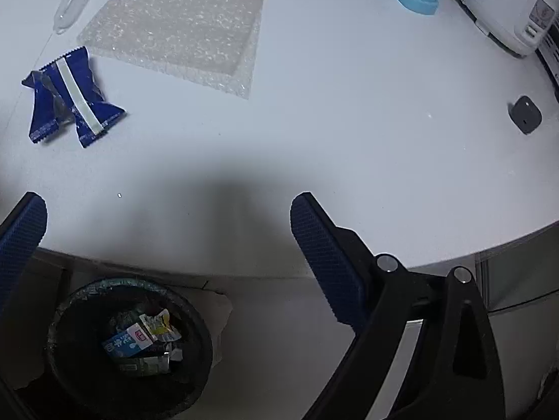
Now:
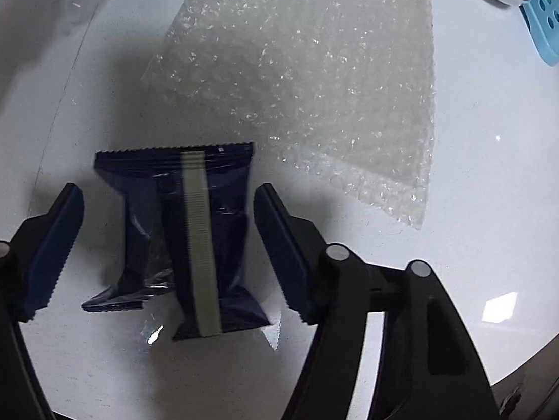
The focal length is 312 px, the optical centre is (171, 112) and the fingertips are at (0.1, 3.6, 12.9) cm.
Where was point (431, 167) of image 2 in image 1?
[254, 67]
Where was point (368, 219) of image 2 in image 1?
[203, 92]
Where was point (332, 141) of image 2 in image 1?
[178, 58]
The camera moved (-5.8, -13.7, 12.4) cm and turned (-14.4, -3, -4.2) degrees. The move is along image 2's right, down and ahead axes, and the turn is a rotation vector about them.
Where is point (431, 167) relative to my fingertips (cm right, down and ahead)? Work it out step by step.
In image 1: (254, 67)
Lens distortion: too large to triangulate
Depth ≈ 13.5 cm
Right of the camera ≈ 15.5 cm
Down from the camera ≈ 3.3 cm
From the fingertips = (right, down, depth) − fingertips = (15.5, 3.3, 13.5) − (0.1, 3.6, 12.9) = (15.4, -0.3, 0.6) cm
Between the fingers? no
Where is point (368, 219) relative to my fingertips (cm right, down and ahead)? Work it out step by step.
In image 1: (203, 92)
Lens distortion: too large to triangulate
Depth ≈ 13.2 cm
Right of the camera ≈ 10.3 cm
Down from the camera ≈ 5.6 cm
From the fingertips = (right, down, depth) − fingertips = (10.3, 5.6, 13.2) − (0.1, 3.6, 12.9) = (10.2, 2.0, 0.3) cm
Between the fingers? no
